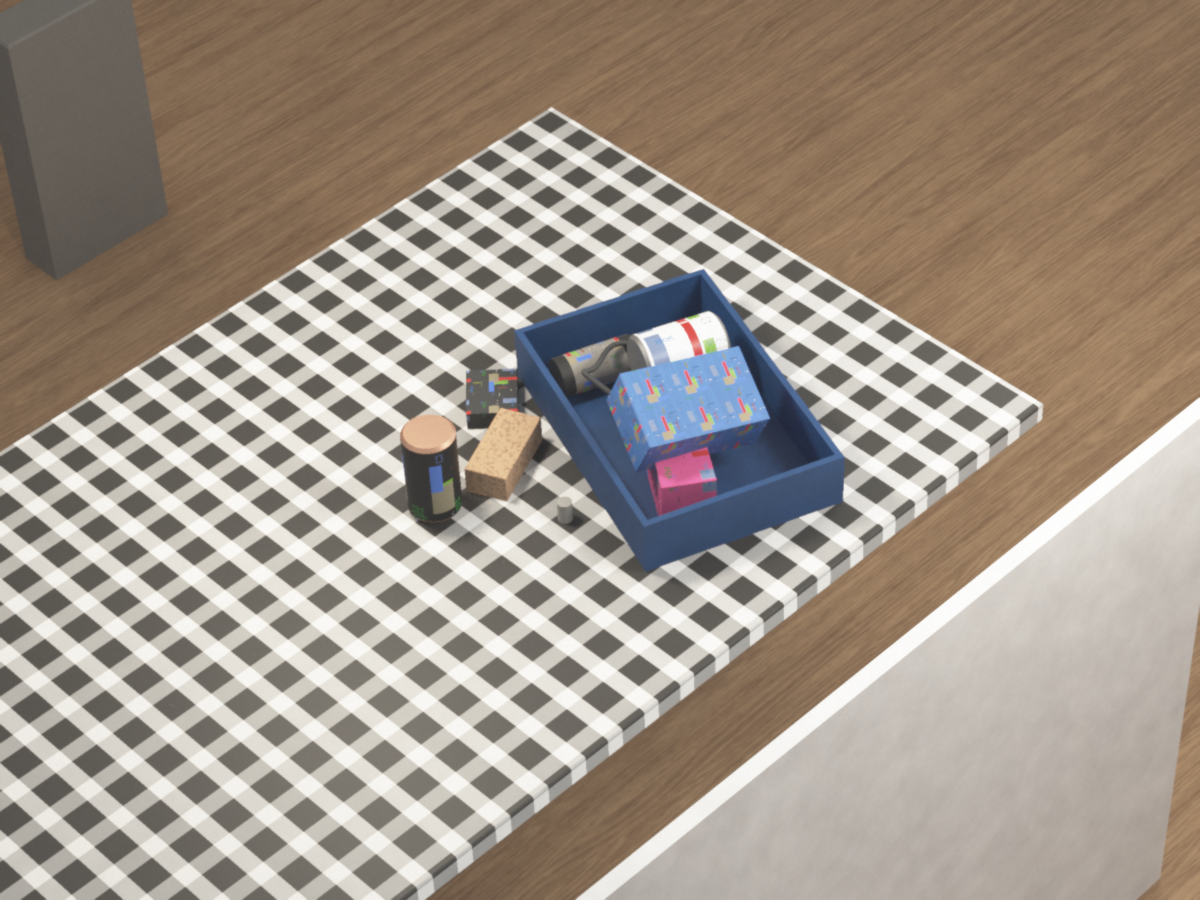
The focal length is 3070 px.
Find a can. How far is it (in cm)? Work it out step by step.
Pixel: (431, 468)
Edge pixels: (426, 415), (436, 521)
Size in the image = √((436 - 426)² + (521 - 415)²) = 106 px
Real size ≈ 13.2 cm
Distance = focal length × real size / size in the image = 3070 × 13.2 / 106 = 382.3 cm
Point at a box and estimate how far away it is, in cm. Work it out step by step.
Pixel: (503, 454)
Edge pixels: (481, 441), (526, 467)
Size in the image = √((526 - 481)² + (467 - 441)²) = 52 px
Real size ≈ 6.3 cm
Distance = focal length × real size / size in the image = 3070 × 6.3 / 52 = 371.9 cm
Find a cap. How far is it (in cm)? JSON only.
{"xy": [564, 510], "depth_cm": 362.9}
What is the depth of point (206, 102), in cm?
544.9
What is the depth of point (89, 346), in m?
4.99
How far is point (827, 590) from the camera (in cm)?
454.0
